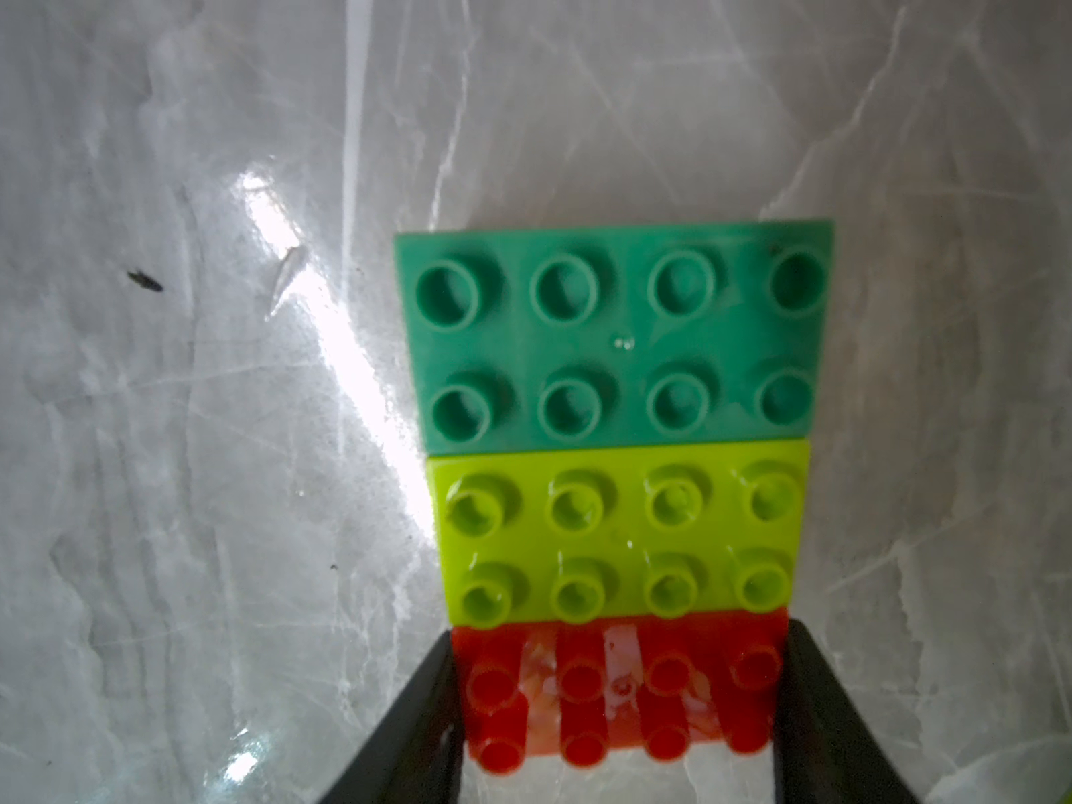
Query: Hey, the place where the lime brick at 618,533 is: how would the dark green brick at 614,335 have to move to get there, in the camera's left/right, up/down and forward/back?
Result: right 0.0 inches, down 1.1 inches, forward 0.3 inches
Query: Is the lime brick at 618,533 too wide to fit between gripper fingers that open to 2.7 inches? (yes/no)
Result: no
Query: How should the dark green brick at 614,335 be displaced, using the camera's left/right, up/down and forward/back directions, so that it sits where the red brick at 618,689 is?
Result: right 0.1 inches, down 2.3 inches, forward 0.7 inches
